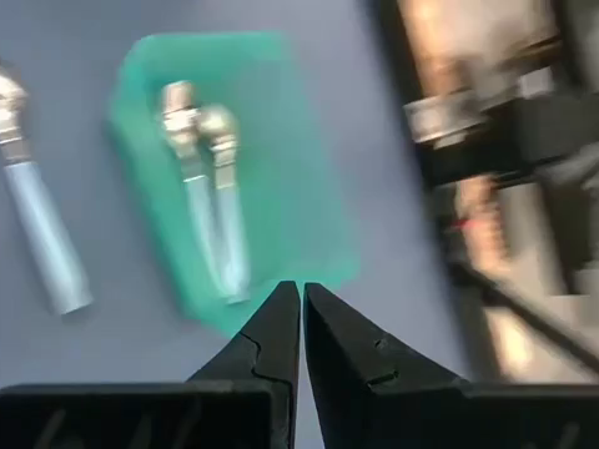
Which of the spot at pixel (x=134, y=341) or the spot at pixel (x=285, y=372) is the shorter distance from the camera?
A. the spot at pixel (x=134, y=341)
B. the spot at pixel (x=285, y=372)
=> B. the spot at pixel (x=285, y=372)
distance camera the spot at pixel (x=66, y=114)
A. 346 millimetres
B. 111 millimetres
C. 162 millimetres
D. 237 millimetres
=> D. 237 millimetres
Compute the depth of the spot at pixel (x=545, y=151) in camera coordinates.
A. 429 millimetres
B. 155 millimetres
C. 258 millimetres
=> A. 429 millimetres
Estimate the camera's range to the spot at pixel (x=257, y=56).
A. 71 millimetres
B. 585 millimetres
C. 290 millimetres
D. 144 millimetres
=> C. 290 millimetres
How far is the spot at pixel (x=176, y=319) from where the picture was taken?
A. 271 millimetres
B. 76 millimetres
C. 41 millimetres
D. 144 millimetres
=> A. 271 millimetres
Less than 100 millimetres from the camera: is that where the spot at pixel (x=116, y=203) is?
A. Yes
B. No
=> B. No
